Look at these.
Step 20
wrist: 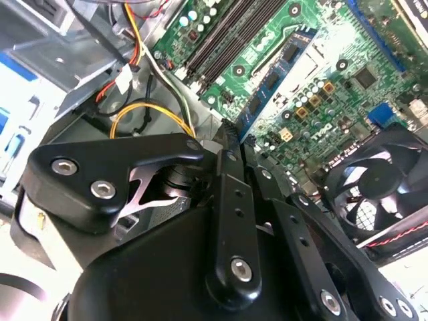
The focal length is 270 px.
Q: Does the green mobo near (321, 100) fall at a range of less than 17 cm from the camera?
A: no
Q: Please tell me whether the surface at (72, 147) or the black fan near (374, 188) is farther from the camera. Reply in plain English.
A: For the surface at (72, 147) versus the black fan near (374, 188), the deeper object is the black fan near (374, 188).
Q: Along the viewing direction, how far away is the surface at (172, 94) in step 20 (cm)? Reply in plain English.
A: The surface at (172, 94) in step 20 lies at roughly 29.8 cm from the camera.
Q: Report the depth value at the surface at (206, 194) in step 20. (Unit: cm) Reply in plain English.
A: The depth of the surface at (206, 194) in step 20 is 10.2 cm.
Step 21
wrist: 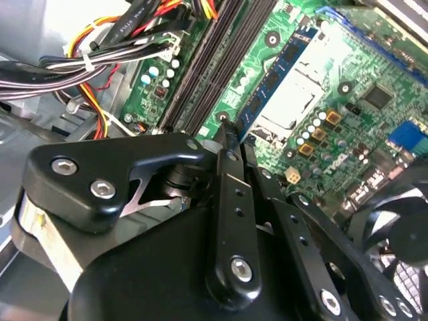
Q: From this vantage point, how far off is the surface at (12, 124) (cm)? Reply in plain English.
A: Along the camera's viewing axis, the surface at (12, 124) is 16.6 cm out.
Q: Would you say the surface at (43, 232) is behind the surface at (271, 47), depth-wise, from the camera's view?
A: no
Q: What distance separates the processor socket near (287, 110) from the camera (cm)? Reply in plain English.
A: The scene depth at the processor socket near (287, 110) is 22.5 cm.
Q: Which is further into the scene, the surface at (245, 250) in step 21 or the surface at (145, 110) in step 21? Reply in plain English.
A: Of the surface at (245, 250) in step 21 and the surface at (145, 110) in step 21, the one farther from the camera is the surface at (145, 110) in step 21.
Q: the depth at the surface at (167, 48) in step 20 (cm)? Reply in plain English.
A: The distance from the camera to the surface at (167, 48) in step 20 is 26.5 cm.
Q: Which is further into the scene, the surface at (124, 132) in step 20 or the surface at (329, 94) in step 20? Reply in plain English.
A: Between the surface at (124, 132) in step 20 and the surface at (329, 94) in step 20, the object deeper in the scene is the surface at (124, 132) in step 20.
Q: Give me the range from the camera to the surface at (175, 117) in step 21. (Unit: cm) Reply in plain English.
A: The surface at (175, 117) in step 21 has a depth from the camera of 23.1 cm.
